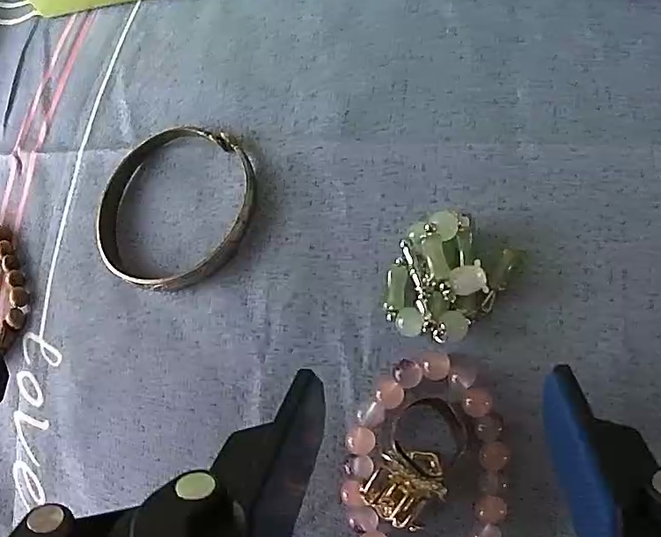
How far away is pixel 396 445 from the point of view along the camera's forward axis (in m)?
0.14

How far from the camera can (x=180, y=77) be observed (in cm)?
19.9

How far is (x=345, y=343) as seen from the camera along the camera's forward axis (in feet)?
0.51

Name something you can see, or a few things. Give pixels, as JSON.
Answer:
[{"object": "silver bangle", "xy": [179, 209]}, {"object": "pink bead bracelet", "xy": [428, 473]}]

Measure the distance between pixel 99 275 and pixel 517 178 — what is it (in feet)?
0.48

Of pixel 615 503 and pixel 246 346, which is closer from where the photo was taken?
pixel 615 503

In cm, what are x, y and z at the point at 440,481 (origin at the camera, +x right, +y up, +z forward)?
(2.7, -5.6, 13.2)

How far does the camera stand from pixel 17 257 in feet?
0.66

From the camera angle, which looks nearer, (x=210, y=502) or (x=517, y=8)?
(x=210, y=502)

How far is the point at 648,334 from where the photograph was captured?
130 millimetres

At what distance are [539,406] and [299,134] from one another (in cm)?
11.3

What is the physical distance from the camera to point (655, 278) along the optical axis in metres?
0.13

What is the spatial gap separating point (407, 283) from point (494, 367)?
3.3 centimetres

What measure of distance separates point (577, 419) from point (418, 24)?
0.14m

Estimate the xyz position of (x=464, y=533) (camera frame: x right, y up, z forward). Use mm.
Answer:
(33, -72, 130)

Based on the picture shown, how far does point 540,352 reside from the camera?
137 mm

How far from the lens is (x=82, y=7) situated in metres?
0.23

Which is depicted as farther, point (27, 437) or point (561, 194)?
point (27, 437)
